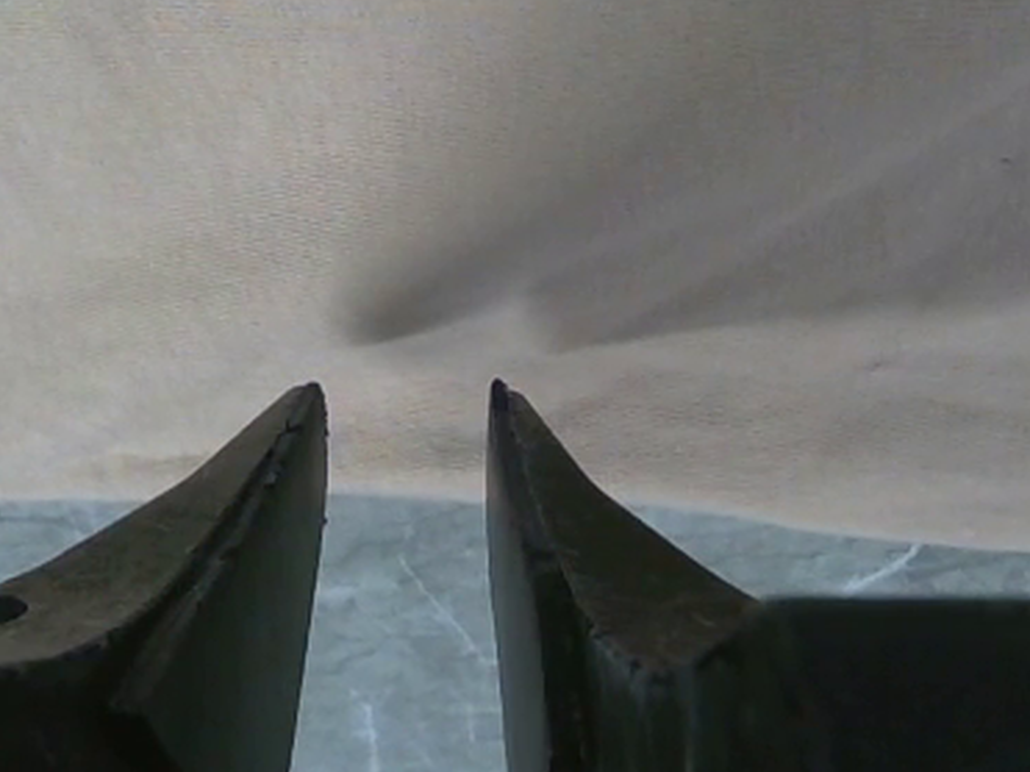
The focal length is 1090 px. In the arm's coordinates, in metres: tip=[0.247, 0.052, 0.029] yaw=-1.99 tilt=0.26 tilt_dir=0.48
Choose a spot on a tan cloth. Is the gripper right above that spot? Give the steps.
Tan cloth: at (748, 40)
Where the gripper would land: (433, 318)
Offset right in the picture ≈ 0.038 m
Offset up in the picture ≈ 0.051 m
Picture right, in the arm's axes = (cos(yaw), sin(yaw)) = (cos(-1.99), sin(-1.99)) = (-0.407, -0.913)
Picture up, in the arm's axes = (-sin(yaw), cos(yaw)) = (0.913, -0.407)
Move = offset right × picture right + offset up × picture up = 0.038 × (-0.407, -0.913) + 0.051 × (0.913, -0.407) = (0.031, -0.055) m
Target = tip + move = (0.247, 0.052) + (0.031, -0.055) = (0.278, -0.003) m
Distance to move = √(0.031² + (-0.055)²) = 0.063 m
Lined up (within 0.02 m)? 0.063 ≥ 0.02, so no
